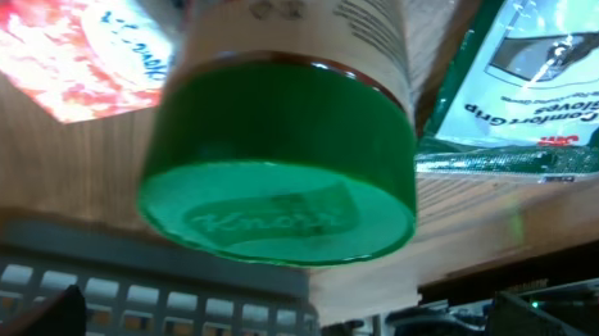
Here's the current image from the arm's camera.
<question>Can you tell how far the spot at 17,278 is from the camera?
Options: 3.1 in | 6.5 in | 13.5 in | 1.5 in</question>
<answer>13.5 in</answer>
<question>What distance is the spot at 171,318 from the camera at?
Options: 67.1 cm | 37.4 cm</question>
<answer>37.4 cm</answer>
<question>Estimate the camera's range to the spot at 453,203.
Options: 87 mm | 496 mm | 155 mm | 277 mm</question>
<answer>277 mm</answer>
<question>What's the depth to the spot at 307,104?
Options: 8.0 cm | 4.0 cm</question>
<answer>8.0 cm</answer>
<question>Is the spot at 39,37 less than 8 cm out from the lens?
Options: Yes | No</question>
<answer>No</answer>
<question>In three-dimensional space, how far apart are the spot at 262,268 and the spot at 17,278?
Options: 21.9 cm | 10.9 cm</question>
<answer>21.9 cm</answer>
